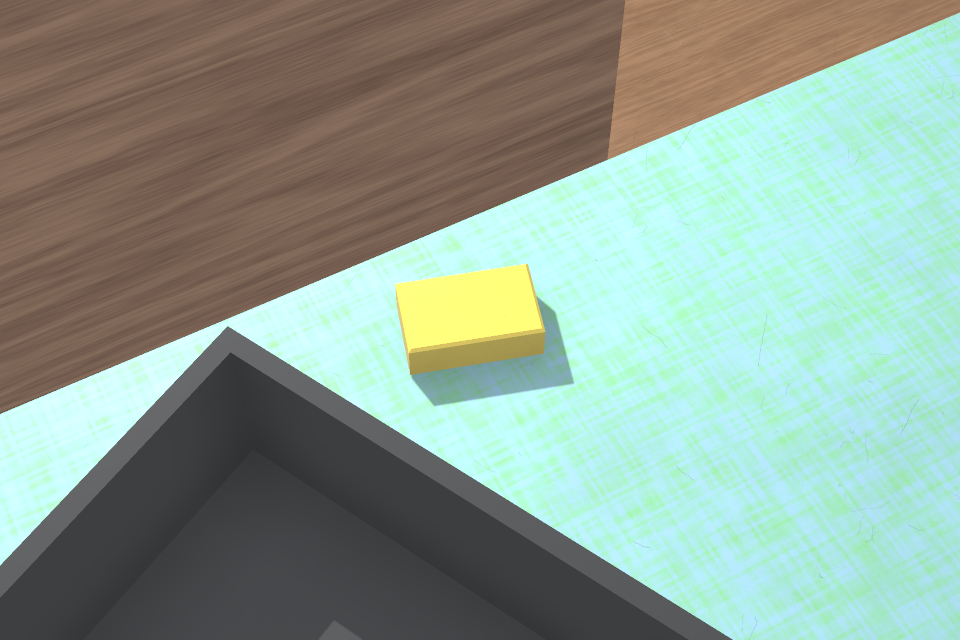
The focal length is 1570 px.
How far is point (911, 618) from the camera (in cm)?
59.6
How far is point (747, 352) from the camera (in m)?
0.663
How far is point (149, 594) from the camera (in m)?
0.597
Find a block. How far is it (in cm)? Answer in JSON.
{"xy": [469, 319], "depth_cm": 64.9}
